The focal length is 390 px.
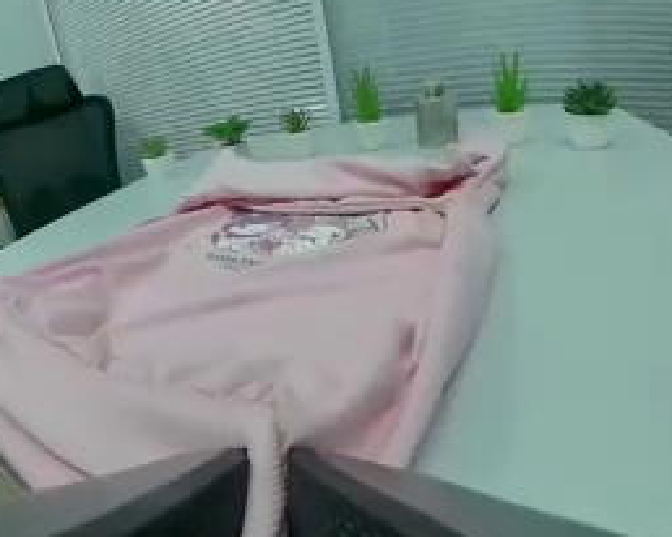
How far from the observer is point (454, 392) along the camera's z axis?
0.169m

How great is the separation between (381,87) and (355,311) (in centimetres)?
96.0

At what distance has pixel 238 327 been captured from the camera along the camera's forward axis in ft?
0.724

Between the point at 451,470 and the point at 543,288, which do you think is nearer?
the point at 451,470

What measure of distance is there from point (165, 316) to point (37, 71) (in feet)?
4.514

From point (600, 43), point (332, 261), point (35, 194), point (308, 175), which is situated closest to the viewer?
point (332, 261)

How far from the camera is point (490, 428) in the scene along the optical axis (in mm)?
151

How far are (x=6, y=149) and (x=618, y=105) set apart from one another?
185.0 centimetres

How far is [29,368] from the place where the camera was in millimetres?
163

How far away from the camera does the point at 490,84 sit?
3.071 ft

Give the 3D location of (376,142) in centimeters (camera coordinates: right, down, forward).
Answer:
(7.0, -21.0, 64.6)

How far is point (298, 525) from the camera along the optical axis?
0.096 meters

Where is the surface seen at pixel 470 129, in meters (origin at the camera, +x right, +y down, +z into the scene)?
(0.247, -0.250, 0.690)

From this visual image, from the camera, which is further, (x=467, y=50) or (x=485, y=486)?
(x=467, y=50)

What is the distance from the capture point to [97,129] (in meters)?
1.205

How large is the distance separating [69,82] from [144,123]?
30.9 cm

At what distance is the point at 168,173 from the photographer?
2.462ft

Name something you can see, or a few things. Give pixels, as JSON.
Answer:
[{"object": "hem", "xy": [264, 491]}]
